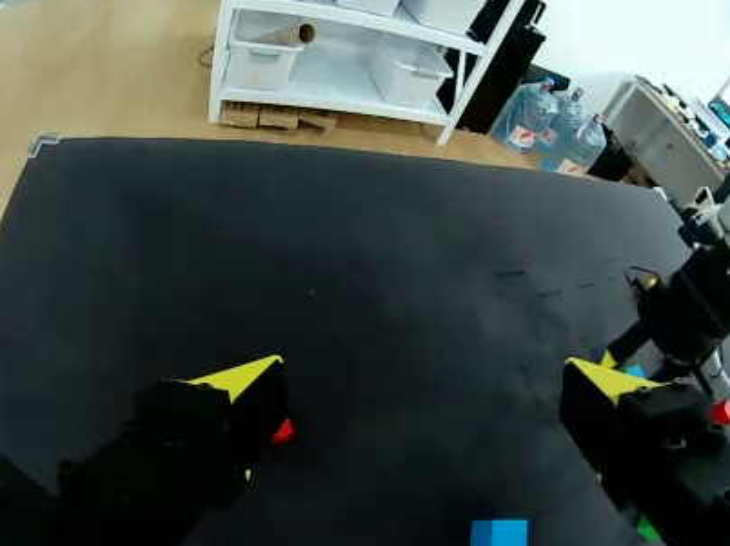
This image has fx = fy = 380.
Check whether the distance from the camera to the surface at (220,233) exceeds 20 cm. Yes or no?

yes

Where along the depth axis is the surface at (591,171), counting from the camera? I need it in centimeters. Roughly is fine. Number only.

191

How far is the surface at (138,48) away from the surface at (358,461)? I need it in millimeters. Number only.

2295

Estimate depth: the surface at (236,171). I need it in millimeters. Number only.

368

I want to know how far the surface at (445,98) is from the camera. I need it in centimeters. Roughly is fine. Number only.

176

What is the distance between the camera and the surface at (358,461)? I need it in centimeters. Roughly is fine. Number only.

25

